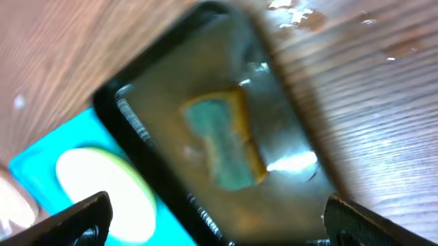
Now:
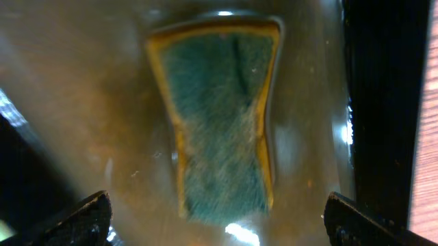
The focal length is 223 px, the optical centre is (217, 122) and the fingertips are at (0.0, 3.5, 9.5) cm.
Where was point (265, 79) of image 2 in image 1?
[236, 115]
